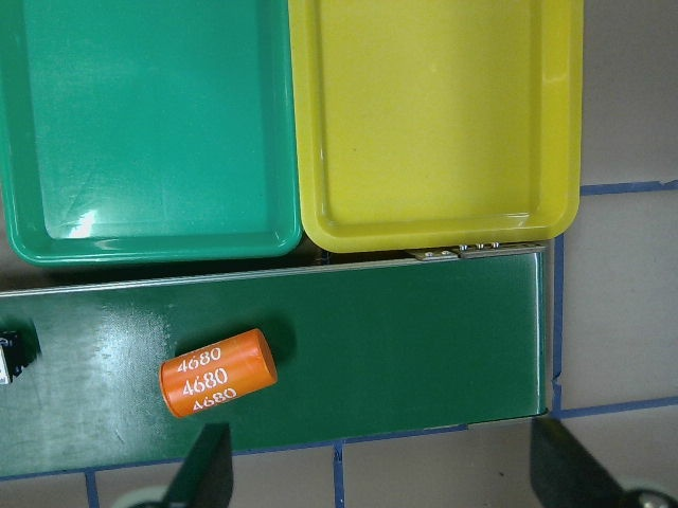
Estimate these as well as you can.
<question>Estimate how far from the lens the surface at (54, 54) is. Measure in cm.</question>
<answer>Depth: 41.9 cm.</answer>
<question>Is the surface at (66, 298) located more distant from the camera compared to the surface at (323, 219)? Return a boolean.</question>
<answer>false</answer>
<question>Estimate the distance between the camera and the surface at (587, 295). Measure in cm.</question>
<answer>Approximately 51.2 cm.</answer>
